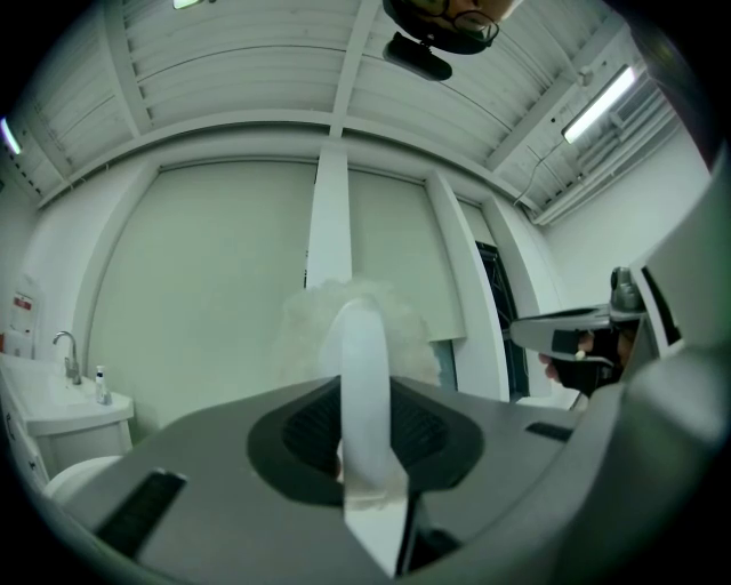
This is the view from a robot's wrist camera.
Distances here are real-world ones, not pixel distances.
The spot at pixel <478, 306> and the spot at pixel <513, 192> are 193.3 cm apart.
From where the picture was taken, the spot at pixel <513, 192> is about 165.9 cm away.
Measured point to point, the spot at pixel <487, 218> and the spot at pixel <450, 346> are 155.0 cm apart.
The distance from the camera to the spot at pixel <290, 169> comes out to 112.1 cm.
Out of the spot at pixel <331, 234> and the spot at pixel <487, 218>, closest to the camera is the spot at pixel <331, 234>.
